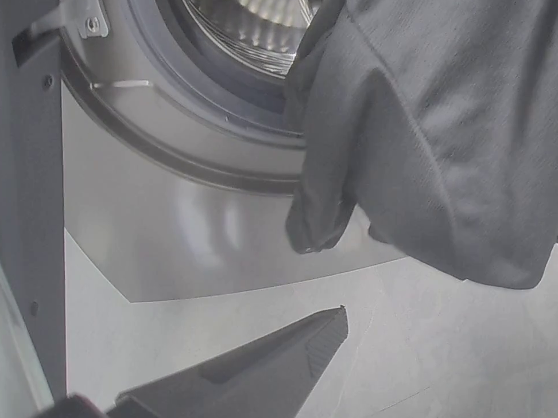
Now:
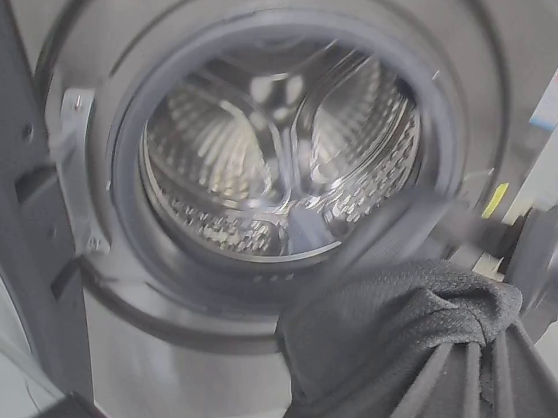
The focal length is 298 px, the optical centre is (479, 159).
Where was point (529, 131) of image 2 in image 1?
out of view
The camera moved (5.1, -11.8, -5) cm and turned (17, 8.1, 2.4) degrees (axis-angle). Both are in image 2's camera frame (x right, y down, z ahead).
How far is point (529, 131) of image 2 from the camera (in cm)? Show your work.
Same point in image 1: out of view, so can't triangulate
Estimated depth ≈ 38.6 cm
